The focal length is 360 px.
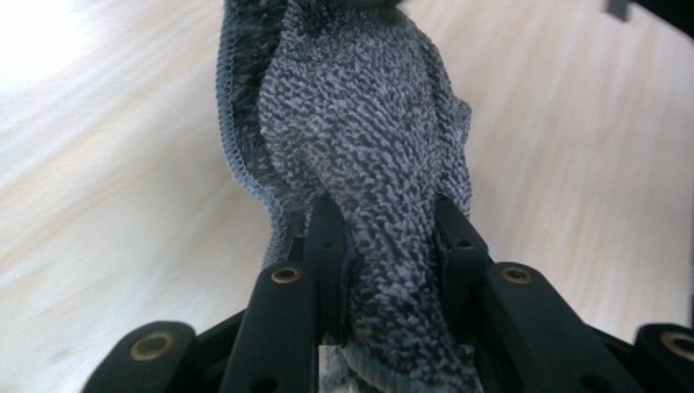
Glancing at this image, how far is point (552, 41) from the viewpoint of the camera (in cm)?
25.9

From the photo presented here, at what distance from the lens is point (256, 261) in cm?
14.7

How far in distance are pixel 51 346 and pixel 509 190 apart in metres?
0.211

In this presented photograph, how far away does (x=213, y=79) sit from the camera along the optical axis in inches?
6.98

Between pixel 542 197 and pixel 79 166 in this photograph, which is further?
pixel 542 197

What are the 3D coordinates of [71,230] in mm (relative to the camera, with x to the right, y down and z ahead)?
(-105, 13, 134)

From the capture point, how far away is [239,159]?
10.5 centimetres

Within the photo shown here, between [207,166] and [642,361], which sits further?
[207,166]

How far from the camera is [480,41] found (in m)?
0.238

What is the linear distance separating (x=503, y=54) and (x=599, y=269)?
147 millimetres

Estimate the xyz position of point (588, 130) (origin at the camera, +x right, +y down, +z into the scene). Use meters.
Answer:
(0.158, -0.044, 0.231)

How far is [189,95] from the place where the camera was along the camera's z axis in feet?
0.552

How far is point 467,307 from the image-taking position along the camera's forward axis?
7.5 cm

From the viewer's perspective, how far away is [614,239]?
20.1 centimetres

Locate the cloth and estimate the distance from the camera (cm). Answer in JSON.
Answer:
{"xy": [369, 140], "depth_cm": 8.7}

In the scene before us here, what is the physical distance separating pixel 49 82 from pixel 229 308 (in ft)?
0.415

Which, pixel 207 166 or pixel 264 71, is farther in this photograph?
pixel 207 166

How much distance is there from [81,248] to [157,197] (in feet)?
0.106
